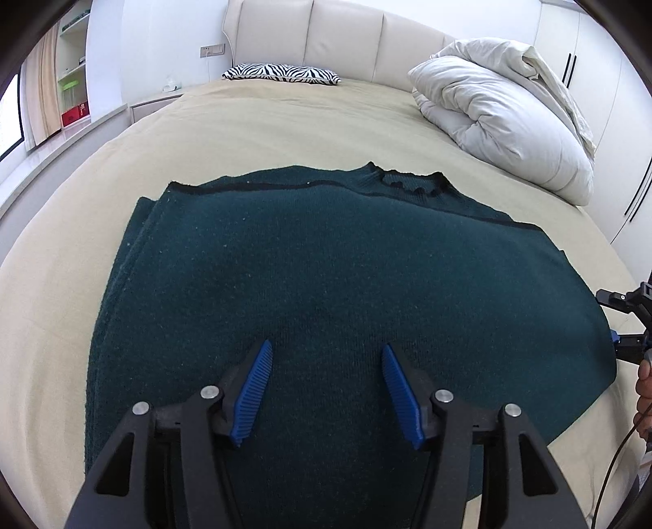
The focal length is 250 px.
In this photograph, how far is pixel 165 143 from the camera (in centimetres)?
27.0

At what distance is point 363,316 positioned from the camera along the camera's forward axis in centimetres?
12.7

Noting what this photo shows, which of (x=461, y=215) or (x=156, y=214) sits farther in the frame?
(x=461, y=215)

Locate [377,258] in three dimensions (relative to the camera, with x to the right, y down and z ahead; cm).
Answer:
(3.1, -1.5, 15.0)

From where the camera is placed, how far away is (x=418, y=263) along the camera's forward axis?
15.4cm

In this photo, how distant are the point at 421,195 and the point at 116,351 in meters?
0.289

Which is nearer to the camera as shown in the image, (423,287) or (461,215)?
(423,287)

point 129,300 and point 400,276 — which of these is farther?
point 400,276

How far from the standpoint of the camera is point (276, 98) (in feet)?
1.681

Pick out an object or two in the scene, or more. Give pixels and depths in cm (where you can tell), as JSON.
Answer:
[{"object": "zebra-print pillow", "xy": [281, 73], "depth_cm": 89.0}, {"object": "beige bed", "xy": [245, 122], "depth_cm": 34.3}, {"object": "padded headboard", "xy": [326, 41]}, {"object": "rolled white duvet", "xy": [501, 114], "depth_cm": 35.5}, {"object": "dark teal knit sweater", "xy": [326, 265], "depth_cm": 14.1}]

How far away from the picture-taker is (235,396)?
73mm

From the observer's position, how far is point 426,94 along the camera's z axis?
23.25 inches

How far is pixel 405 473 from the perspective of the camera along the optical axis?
0.280 feet

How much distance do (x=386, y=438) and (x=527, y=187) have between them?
636 millimetres

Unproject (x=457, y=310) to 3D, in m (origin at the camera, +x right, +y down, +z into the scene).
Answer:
(0.081, 0.018, 0.140)

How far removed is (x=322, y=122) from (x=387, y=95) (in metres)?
0.922

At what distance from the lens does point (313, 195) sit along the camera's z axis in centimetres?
17.6

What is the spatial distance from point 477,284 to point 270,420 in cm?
15.7
